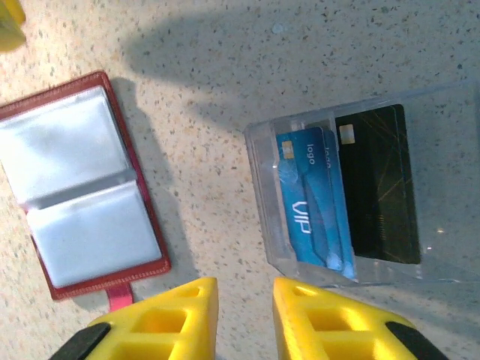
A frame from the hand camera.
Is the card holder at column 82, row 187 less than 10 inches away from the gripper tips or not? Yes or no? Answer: Yes
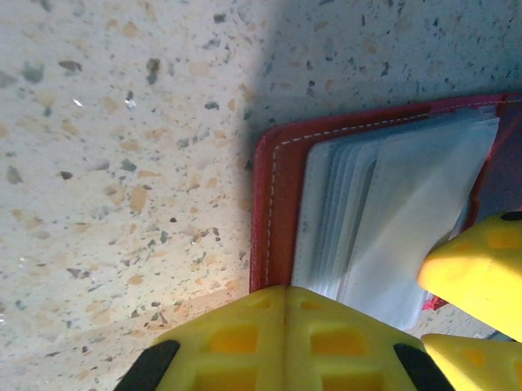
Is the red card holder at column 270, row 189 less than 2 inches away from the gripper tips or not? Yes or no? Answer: Yes
